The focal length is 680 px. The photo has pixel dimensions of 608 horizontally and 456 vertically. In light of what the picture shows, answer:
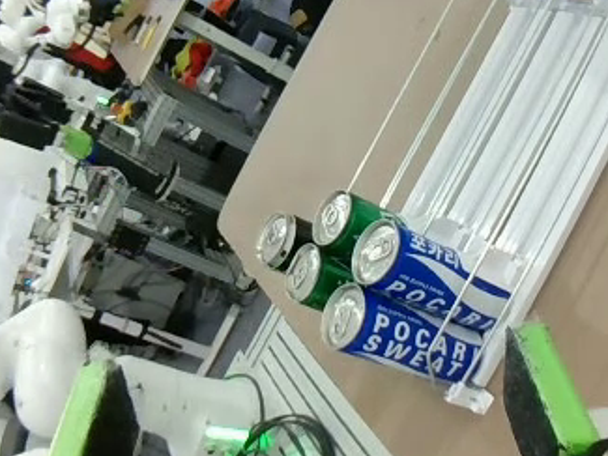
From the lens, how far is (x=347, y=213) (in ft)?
1.818

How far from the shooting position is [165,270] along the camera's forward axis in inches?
141.77

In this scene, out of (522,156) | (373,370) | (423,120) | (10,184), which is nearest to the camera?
(522,156)

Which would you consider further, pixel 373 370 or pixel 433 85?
pixel 433 85

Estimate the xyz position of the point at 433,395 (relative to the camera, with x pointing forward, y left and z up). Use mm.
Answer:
(595, -114, -153)

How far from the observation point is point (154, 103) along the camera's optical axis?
2.621m

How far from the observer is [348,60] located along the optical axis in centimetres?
98.3

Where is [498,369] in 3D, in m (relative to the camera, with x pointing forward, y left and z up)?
(0.541, -0.160, -0.120)

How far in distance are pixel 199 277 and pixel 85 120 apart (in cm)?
280.9

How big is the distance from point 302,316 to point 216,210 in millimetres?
2270

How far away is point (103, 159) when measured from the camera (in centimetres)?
73.9

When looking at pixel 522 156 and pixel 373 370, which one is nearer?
pixel 522 156

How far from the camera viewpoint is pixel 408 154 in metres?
0.738

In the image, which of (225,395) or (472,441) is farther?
(225,395)

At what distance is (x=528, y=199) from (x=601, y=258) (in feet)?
0.332

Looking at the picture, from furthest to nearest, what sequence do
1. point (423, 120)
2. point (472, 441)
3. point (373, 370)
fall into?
point (423, 120), point (373, 370), point (472, 441)

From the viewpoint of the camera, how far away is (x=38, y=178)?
10.998 ft

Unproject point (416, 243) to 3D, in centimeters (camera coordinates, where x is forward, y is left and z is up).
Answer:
(50.0, -8.3, -1.2)

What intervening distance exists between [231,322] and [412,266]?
2.580 m

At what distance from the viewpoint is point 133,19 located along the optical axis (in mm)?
2812

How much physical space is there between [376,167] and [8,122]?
1.403 feet

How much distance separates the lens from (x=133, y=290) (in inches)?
140.54

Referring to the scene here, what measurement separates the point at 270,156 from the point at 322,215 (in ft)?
1.681
